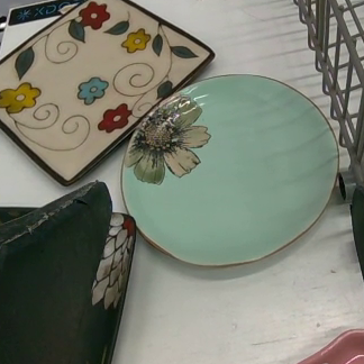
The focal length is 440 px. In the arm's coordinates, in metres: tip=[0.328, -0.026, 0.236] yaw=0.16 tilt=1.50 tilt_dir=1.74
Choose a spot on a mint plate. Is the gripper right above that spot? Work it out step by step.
Mint plate: at (231, 165)
Going straight down, the gripper lands at: (271, 337)
Offset right in the picture ~ -0.031 m
Offset up in the picture ~ 0.151 m
Picture right, in the arm's axes = (cos(yaw), sin(yaw)) = (cos(0.16), sin(0.16)) = (0.987, 0.159)
Picture up, in the arm's axes = (-sin(yaw), cos(yaw)) = (-0.159, 0.987)
Move = offset right * picture right + offset up * picture up = -0.031 * (0.987, 0.159) + 0.151 * (-0.159, 0.987) = (-0.055, 0.144) m
Target = tip + move = (0.328, -0.026) + (-0.055, 0.144) = (0.273, 0.118) m
Length of the move = sqrt((-0.055)**2 + 0.144**2) = 0.154 m
Lined up (within 0.02 m)? 0.154 >= 0.02, so no
